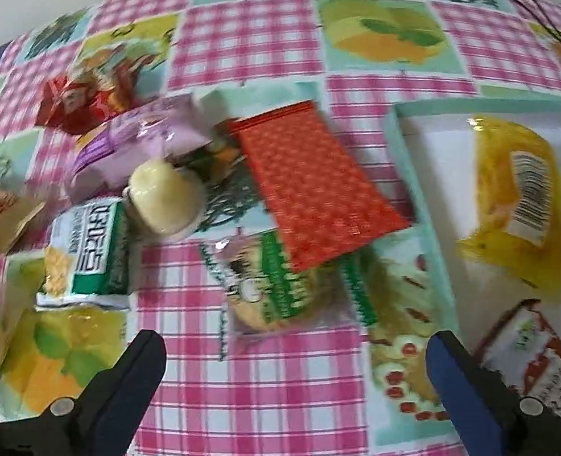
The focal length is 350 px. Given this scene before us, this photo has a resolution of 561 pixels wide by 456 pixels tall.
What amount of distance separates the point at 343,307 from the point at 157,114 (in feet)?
0.507

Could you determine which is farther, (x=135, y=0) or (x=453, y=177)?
(x=135, y=0)

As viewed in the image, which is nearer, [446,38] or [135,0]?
[446,38]

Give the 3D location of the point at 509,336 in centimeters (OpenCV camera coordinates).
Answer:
(10.9, 5.2, 13.6)

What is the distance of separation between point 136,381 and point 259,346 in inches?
3.69

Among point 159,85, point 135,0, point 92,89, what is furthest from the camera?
point 135,0

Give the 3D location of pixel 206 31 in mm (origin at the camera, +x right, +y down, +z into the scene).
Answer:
(-68, -178, 276)

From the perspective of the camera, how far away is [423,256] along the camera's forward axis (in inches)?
7.20

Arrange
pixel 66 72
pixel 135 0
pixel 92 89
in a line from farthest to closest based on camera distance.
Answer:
1. pixel 135 0
2. pixel 66 72
3. pixel 92 89

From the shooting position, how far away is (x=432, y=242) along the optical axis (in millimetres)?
157

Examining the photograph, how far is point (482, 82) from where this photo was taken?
0.767 feet

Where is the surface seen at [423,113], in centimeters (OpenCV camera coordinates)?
(8.9, -7.3, 19.9)

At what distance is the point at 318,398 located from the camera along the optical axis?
0.159 metres

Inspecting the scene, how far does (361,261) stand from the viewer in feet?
0.609

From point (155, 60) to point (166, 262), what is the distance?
0.185 metres

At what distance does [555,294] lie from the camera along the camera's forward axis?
0.142m

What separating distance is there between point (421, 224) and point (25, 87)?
1.324 feet

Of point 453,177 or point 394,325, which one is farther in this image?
point 453,177

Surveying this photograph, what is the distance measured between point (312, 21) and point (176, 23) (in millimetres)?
131

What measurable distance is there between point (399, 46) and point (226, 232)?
8.12 inches

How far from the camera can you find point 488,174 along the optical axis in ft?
0.575

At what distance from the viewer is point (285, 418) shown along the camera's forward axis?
0.155 meters

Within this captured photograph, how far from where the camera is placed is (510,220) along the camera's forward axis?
0.139 meters
